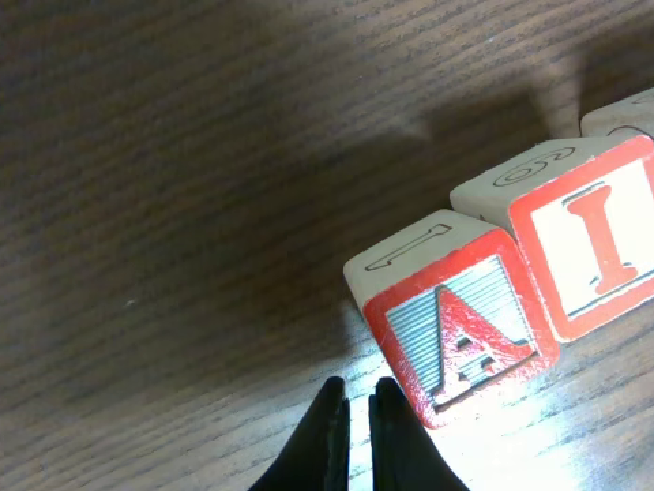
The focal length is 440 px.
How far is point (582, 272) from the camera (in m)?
0.081
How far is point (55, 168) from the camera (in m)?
0.092
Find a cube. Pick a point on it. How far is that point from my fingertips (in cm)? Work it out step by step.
Where the fingertips would meet: at (351, 403), depth ≈ 9.5 cm
Cube: at (442, 287), depth ≈ 7.7 cm
Forward = object depth - fingertip depth = 7.7 - 9.5 = -1.8 cm
Right of the fingertips ≈ 1.6 cm
Down from the fingertips ≈ -2.7 cm
Straight-line distance = √(forward² + right² + down²) = √((-1.8)² + 1.6² + (-2.7)²) = 3.6 cm
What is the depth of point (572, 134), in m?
0.107
